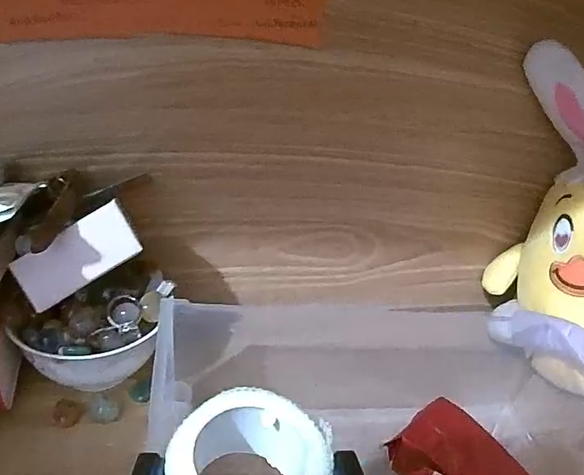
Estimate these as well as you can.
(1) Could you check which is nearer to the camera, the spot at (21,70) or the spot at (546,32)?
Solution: The spot at (21,70).
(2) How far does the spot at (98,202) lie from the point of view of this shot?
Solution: Roughly 26.8 cm.
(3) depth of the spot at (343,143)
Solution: Roughly 36.0 cm.
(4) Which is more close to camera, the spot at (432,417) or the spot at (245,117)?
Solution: The spot at (432,417).
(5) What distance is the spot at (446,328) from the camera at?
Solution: Roughly 30.1 cm.
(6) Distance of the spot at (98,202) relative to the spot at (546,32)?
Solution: Roughly 35.9 cm.
